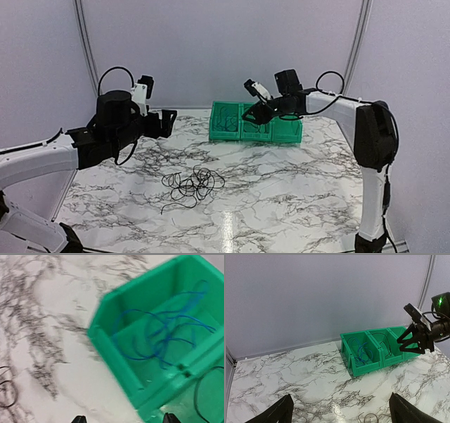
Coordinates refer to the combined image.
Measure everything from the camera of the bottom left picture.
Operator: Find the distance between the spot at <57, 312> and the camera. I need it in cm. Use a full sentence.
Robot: The spot at <57, 312> has a depth from the camera of 32.3 centimeters.
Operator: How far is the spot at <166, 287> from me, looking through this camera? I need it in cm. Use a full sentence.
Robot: Measured from the camera, the spot at <166, 287> is 26.1 centimeters away.
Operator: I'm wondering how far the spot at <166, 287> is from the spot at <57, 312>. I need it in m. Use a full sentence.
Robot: distance from the spot at <57, 312> to the spot at <166, 287> is roughly 0.182 meters
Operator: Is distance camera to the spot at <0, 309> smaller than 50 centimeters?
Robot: yes
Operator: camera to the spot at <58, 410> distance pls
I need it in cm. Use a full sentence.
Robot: The spot at <58, 410> sits 25.1 centimeters from the camera.
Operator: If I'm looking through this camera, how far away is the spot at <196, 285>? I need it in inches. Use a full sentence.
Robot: The spot at <196, 285> is at a depth of 10.0 inches.
